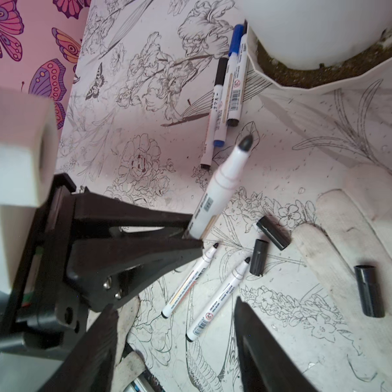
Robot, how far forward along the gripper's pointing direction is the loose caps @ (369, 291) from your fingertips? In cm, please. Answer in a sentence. The loose caps @ (369, 291) lie ahead of the gripper tips, along the gripper axis, by 5.5 cm.
